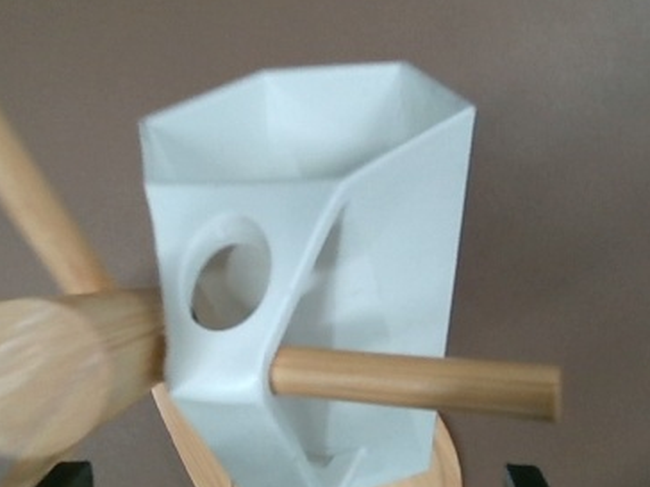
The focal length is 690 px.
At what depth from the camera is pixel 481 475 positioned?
39.3cm

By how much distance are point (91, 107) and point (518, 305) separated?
270 mm

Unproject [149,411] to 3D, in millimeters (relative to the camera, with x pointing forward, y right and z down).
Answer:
(391, -99, 94)

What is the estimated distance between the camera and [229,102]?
7.15 inches

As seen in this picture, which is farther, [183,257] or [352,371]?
[183,257]

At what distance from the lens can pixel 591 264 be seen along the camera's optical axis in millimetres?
399

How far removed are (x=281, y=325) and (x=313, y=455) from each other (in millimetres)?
47

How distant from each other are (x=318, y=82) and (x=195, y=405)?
9.5 centimetres

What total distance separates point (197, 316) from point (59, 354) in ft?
0.116

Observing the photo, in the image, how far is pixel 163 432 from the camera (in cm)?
39.1

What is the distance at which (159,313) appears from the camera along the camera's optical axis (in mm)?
145

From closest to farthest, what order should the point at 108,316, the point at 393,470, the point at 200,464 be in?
the point at 108,316, the point at 393,470, the point at 200,464

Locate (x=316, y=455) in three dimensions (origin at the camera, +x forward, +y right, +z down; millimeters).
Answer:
(161, -2, 49)

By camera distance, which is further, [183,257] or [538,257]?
[538,257]

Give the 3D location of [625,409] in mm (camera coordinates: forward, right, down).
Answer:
(396, 175, 96)

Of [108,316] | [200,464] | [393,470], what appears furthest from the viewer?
[200,464]

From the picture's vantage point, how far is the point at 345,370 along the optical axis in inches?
4.69

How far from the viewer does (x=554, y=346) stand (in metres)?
0.396

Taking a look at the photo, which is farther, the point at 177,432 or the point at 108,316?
the point at 177,432

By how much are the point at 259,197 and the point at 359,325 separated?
35mm

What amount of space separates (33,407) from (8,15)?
0.361m

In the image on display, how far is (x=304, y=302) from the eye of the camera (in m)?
0.139

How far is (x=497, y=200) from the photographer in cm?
39.9
